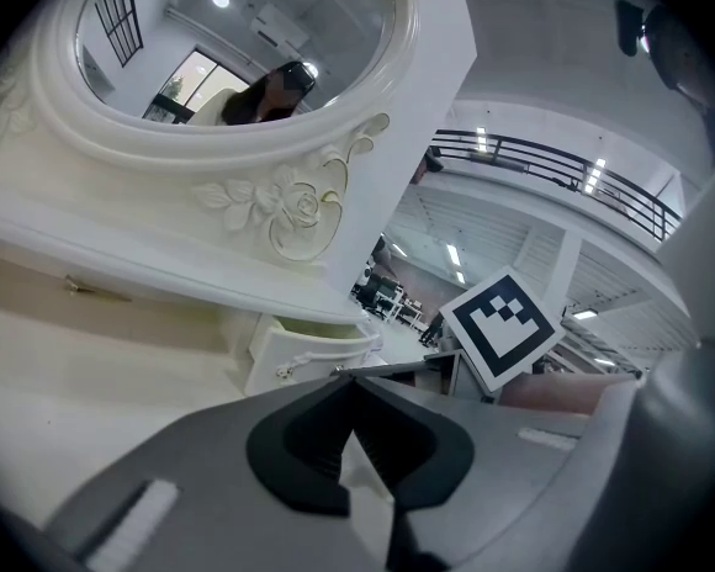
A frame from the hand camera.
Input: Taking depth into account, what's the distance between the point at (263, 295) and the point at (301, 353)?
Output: 2.5 in
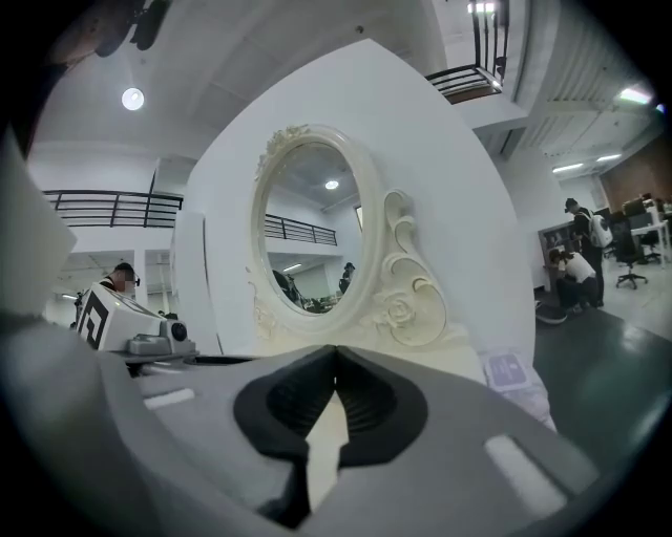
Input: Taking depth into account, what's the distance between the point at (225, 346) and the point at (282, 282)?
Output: 38.7 in
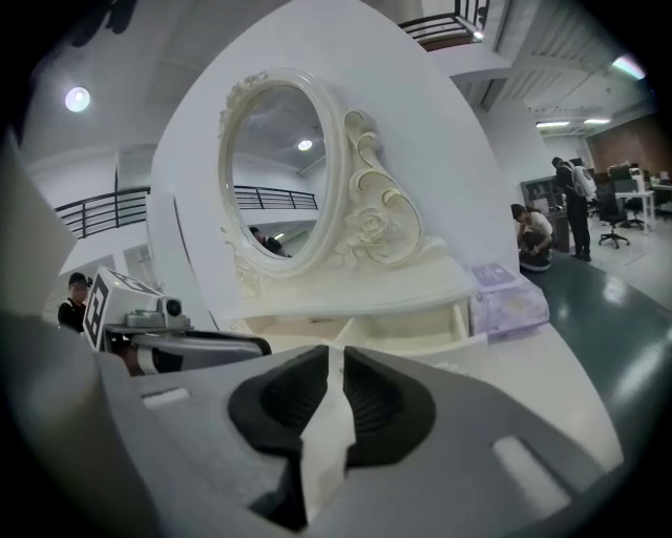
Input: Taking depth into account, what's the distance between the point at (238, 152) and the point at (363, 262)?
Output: 24.8 in
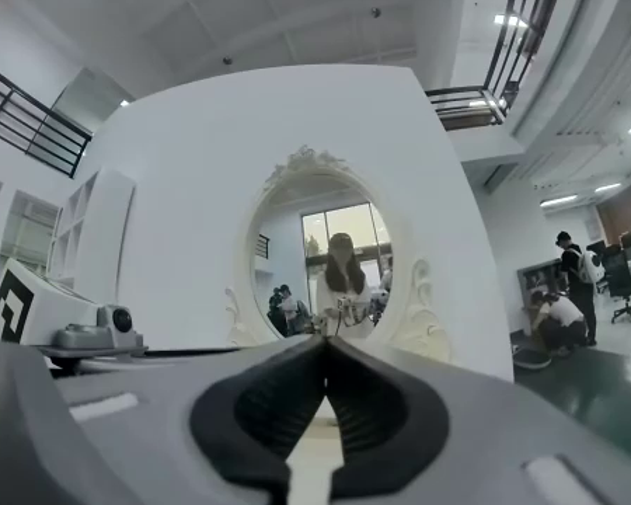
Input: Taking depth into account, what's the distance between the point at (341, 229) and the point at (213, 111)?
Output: 41.9 in
